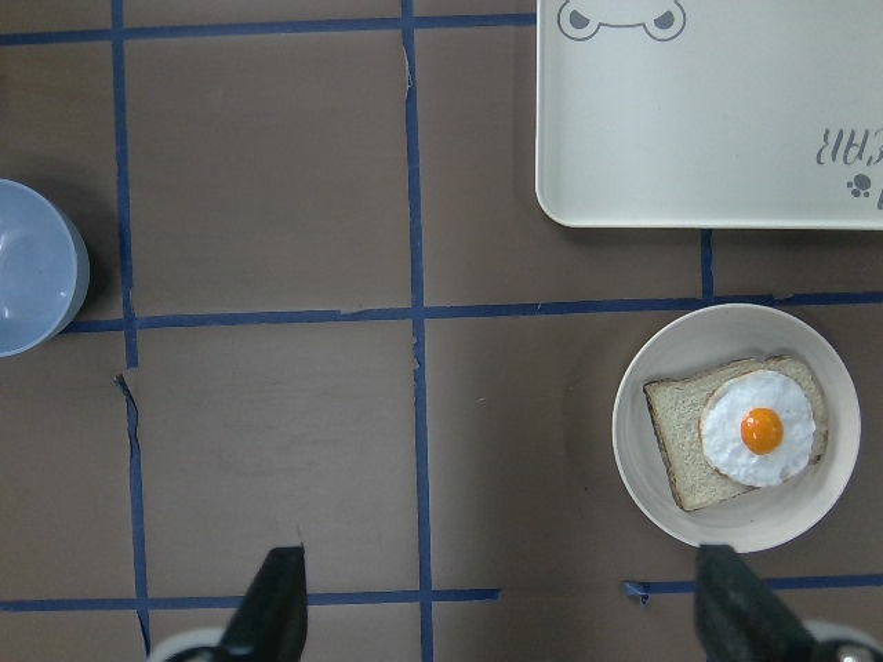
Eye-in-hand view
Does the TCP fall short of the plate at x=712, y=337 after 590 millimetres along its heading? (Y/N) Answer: N.
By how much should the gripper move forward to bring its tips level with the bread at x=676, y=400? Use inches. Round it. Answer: 14 inches.
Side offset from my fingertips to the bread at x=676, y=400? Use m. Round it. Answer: 0.17 metres to the right.
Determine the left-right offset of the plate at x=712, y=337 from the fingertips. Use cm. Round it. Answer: 20 centimetres to the right.
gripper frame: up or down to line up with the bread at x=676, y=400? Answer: Down.
